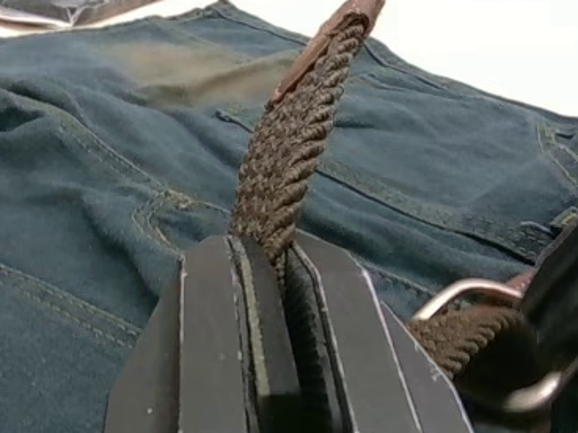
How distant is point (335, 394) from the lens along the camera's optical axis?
6.2cm

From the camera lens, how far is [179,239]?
243 millimetres

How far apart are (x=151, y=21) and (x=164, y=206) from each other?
0.33 meters

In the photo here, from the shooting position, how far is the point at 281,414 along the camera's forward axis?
6.1cm

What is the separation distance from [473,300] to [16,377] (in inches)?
5.61

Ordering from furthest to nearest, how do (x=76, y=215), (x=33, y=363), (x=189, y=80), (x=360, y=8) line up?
(x=189, y=80)
(x=76, y=215)
(x=33, y=363)
(x=360, y=8)

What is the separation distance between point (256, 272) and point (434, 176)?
25.4cm

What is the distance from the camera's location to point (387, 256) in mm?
244

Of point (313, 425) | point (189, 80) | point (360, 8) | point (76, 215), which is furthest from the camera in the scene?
point (189, 80)

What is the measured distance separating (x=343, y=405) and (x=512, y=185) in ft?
0.84

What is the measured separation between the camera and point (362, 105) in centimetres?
38.2

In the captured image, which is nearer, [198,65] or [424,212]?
[424,212]

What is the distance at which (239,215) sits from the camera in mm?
102

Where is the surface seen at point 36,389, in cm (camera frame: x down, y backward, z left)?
(5.3, -17.9, 7.7)

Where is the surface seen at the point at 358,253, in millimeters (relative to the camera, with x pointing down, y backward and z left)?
(15, -246, -27)

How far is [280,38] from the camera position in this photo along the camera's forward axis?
0.53 m

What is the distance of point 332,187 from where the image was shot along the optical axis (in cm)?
30.1

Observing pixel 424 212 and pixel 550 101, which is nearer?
pixel 424 212

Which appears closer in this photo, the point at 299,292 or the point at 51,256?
the point at 299,292

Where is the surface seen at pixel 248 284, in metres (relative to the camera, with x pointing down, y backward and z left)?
(0.008, -0.075, 0.005)

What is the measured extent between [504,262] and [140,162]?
168 millimetres

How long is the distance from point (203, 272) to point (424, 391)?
0.03 metres

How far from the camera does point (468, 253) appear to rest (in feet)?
0.81
